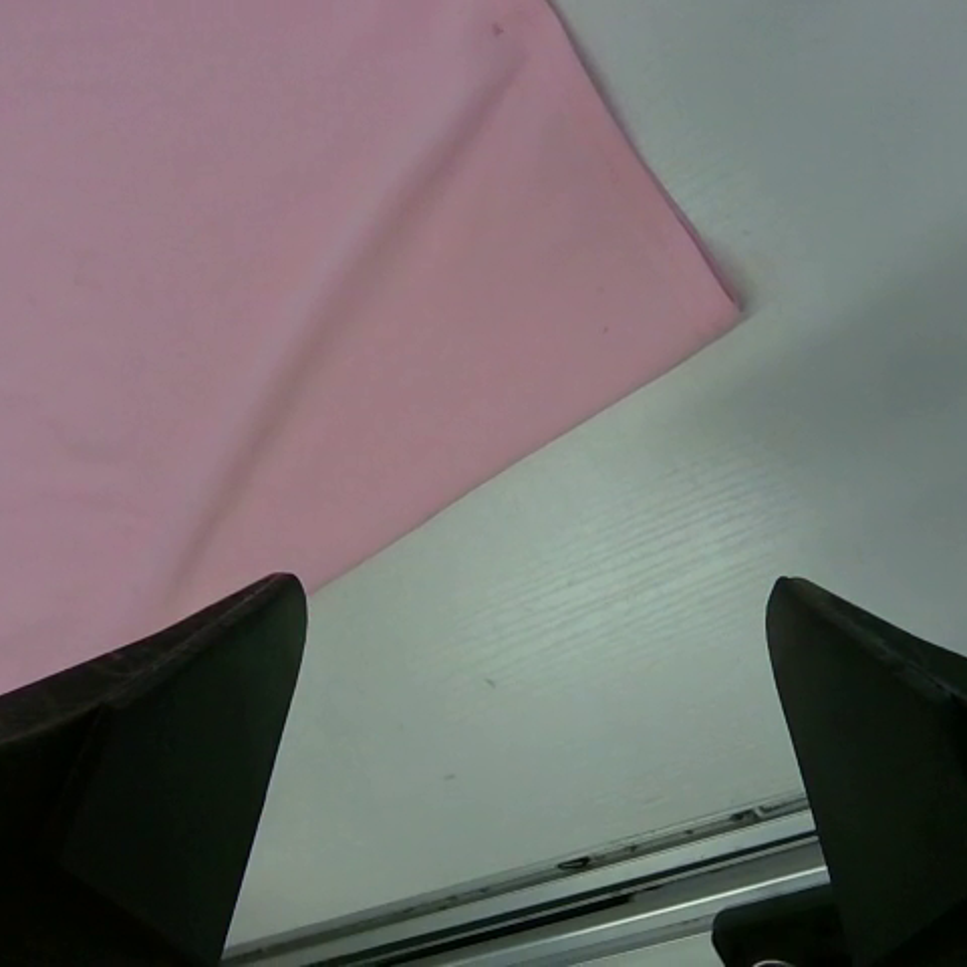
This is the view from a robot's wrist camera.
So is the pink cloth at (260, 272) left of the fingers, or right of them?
Left
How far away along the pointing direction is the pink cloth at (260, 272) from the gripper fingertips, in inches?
7.9 in
